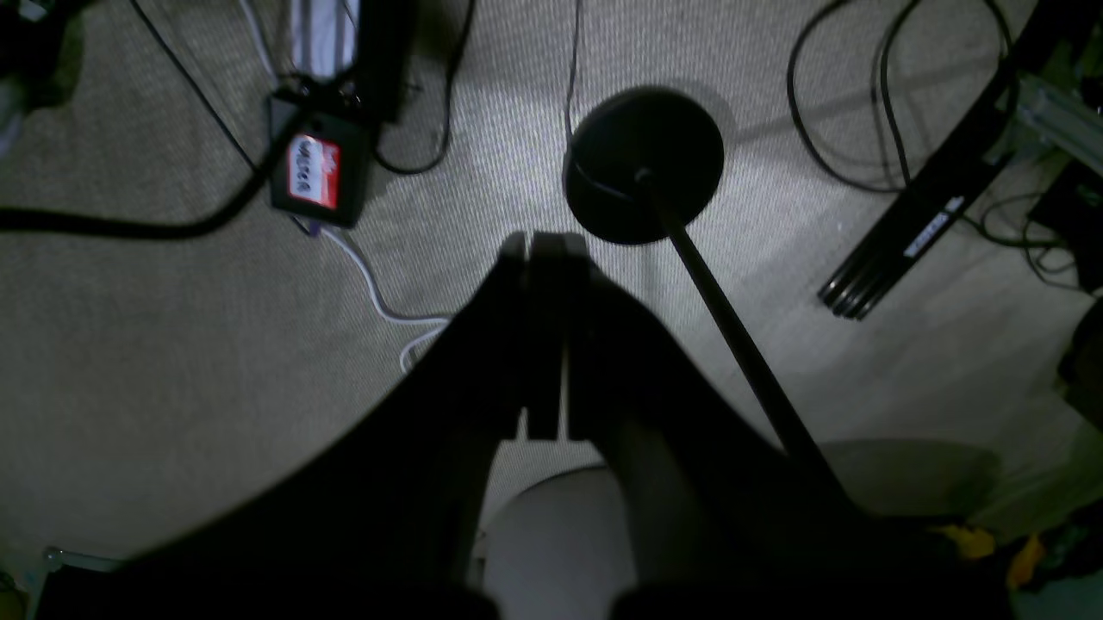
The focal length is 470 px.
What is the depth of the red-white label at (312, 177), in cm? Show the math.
True size: about 7.3 cm
Opposite edges: (311, 201), (314, 138)
Size in the image = sqrt((314 - 311)^2 + (201 - 138)^2) = 63 px
Depth = focal length * true size / size in the image = 470 * 7.3 / 63 = 54.5 cm
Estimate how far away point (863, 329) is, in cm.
93.9
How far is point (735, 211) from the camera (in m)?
0.726
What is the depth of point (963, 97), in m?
0.647
